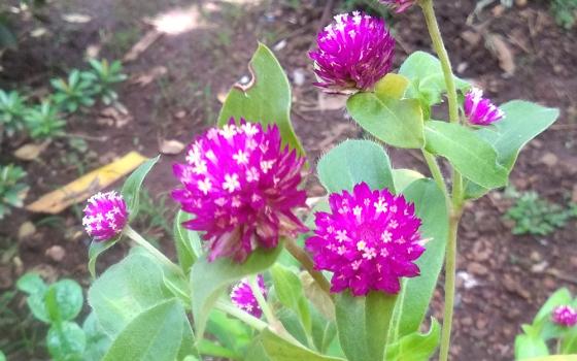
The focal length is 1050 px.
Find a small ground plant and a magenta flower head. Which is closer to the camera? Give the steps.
Small ground plant: pixel (537, 215), depth ~ 63.8 cm
Magenta flower head: pixel (241, 189), depth ~ 26.4 cm
Comparison: 26.4 < 63.8
Closer: magenta flower head
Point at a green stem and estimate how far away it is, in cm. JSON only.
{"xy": [307, 264], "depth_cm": 29.4}
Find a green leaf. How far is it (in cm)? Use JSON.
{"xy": [428, 260], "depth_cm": 33.6}
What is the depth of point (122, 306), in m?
0.349
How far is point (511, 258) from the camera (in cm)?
61.9
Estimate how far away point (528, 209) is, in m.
0.644
